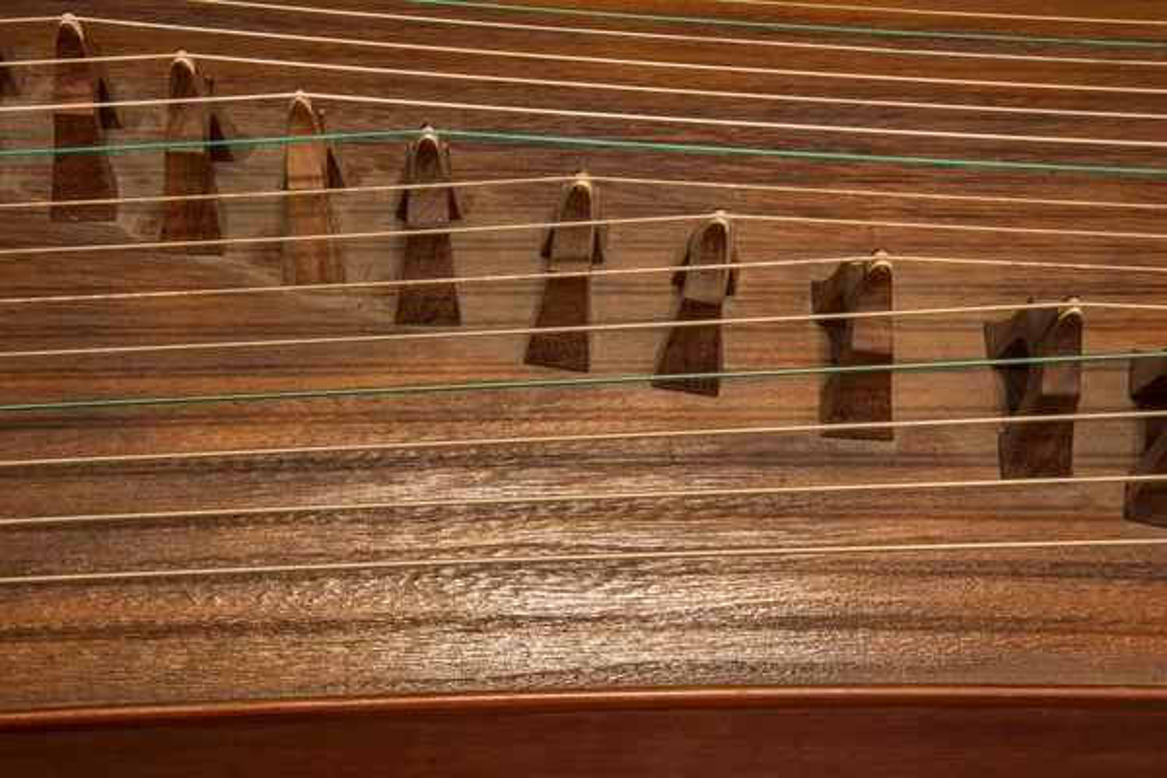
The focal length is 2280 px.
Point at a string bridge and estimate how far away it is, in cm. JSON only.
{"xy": [574, 286], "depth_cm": 63.1}
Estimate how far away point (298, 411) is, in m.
0.62
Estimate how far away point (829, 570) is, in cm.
60.1
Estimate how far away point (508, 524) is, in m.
0.60
